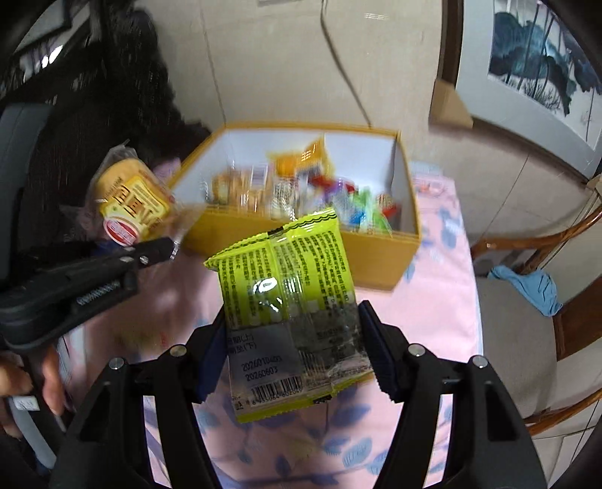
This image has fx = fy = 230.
The spot at pixel <413, 81> or the spot at pixel <136, 198>, farther from camera? The spot at pixel <413, 81> is the farther one.
What's the depth of the spot at pixel <280, 294> in this frame? The spot at pixel <280, 294> sits about 10.5 cm away.
Where along the depth axis is the spot at pixel <148, 74>, counting from the camera? 31.9 cm, roughly.
Work out how far the spot at pixel <172, 125> is from the camera's viewpoint. It's roughly 43.4 cm from the lens.
The spot at pixel <252, 95> or the spot at pixel <345, 319>: which one is nearer the camera? Pretty sure it's the spot at pixel <345, 319>.
